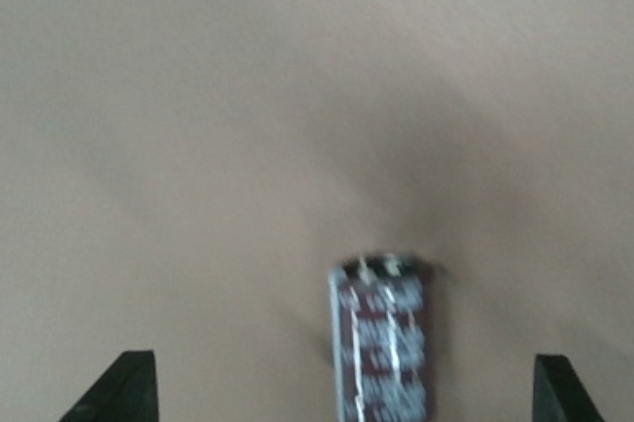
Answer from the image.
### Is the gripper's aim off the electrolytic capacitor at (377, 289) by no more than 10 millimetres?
nope

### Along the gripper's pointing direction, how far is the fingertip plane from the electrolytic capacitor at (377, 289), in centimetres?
Along the tool axis, the electrolytic capacitor at (377, 289) sits beyond the tool tip by 1.3 centimetres.

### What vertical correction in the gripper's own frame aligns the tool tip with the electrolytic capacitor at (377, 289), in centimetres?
The up/down offset of the electrolytic capacitor at (377, 289) from the tool axis, in the gripper frame, is 2.2 centimetres up.

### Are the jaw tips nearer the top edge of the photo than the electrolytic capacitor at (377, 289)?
Nope.

